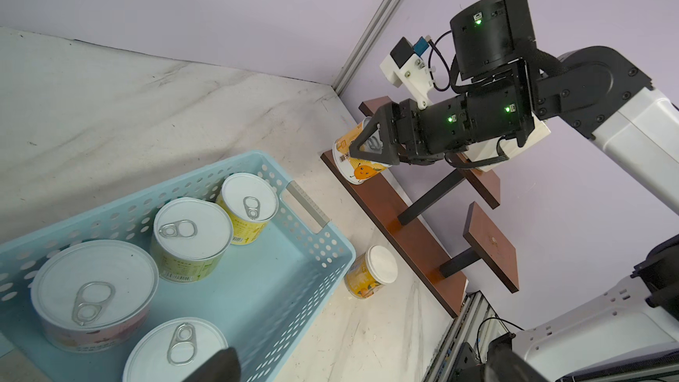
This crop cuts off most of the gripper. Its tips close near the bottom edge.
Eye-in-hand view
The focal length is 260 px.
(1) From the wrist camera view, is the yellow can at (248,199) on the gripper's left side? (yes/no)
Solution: Yes
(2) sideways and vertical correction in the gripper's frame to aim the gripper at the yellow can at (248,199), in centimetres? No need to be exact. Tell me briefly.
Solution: You'd move 16 cm left and 5 cm down.
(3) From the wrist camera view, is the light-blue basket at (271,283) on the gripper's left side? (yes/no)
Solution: Yes
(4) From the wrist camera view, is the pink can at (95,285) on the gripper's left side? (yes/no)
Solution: Yes
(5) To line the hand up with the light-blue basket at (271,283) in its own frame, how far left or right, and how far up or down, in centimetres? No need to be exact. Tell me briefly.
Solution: You'd move 14 cm left and 17 cm down.
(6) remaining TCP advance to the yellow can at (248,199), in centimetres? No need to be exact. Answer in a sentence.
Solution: The approach-axis offset between the TCP and the yellow can at (248,199) is 27 cm.
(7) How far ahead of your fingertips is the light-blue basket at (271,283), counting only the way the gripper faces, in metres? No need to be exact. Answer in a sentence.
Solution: Depth-wise, along the approach, the light-blue basket at (271,283) lies in front of the fingers by 0.24 m.
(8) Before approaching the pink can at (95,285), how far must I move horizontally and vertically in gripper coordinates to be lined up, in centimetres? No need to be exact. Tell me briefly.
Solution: Move the gripper 23 cm left and 6 cm down.
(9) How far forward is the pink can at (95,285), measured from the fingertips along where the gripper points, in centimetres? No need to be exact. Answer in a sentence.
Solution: For the fingertips to be even with the pink can at (95,285), the arm must advance 11 cm.
